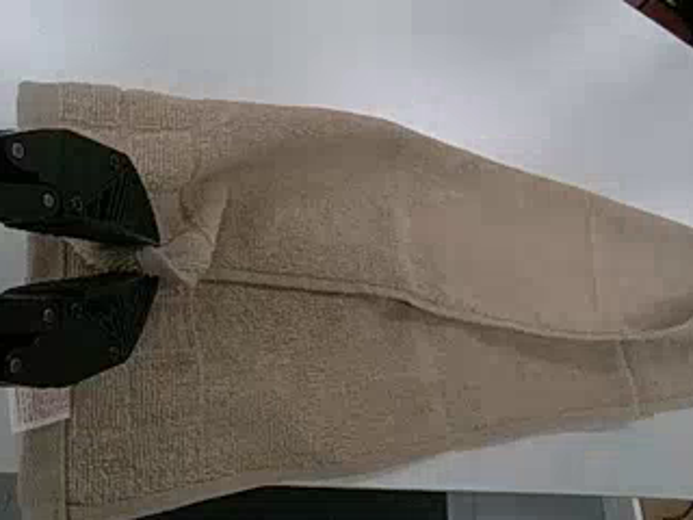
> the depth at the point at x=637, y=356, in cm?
38 centimetres.
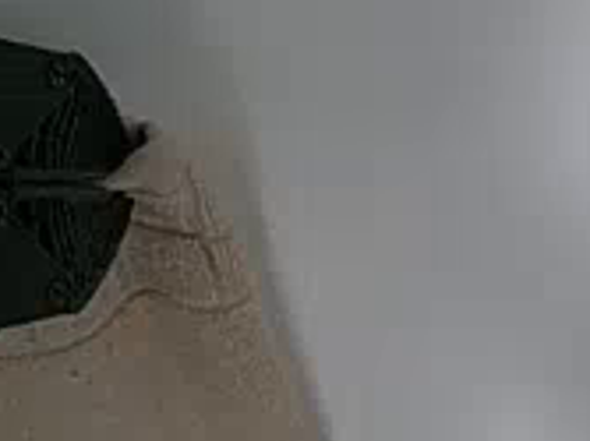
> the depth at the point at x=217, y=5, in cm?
20 centimetres.
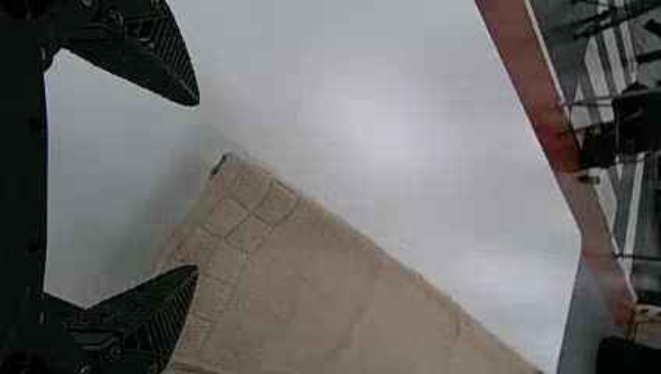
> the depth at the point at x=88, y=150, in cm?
21 centimetres.
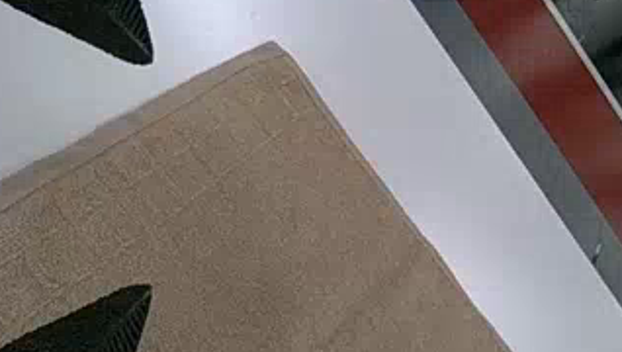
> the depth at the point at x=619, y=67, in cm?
284 centimetres.
